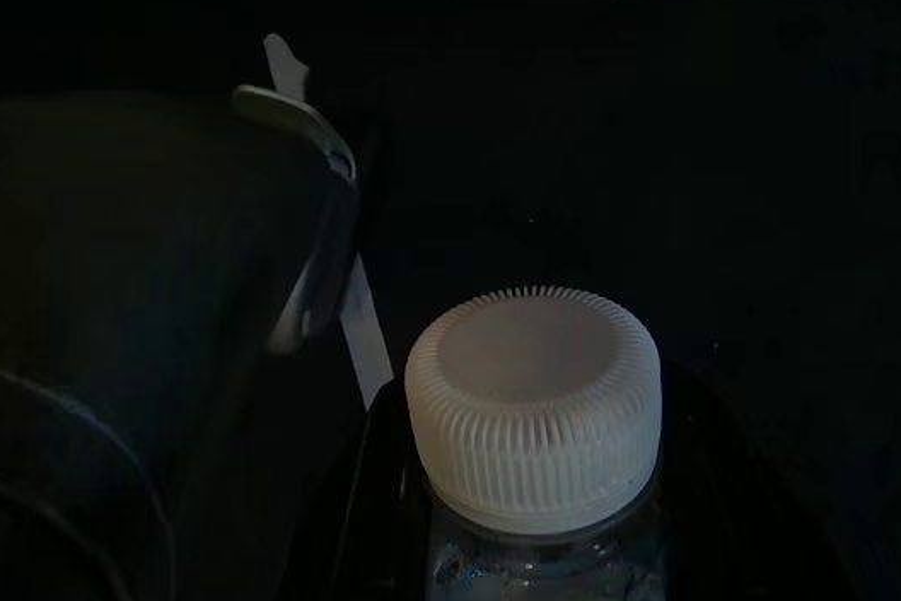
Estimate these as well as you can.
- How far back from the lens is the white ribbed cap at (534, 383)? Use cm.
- The white ribbed cap at (534, 383) sits about 7.0cm away.
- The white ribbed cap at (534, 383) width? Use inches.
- About 1.0in.
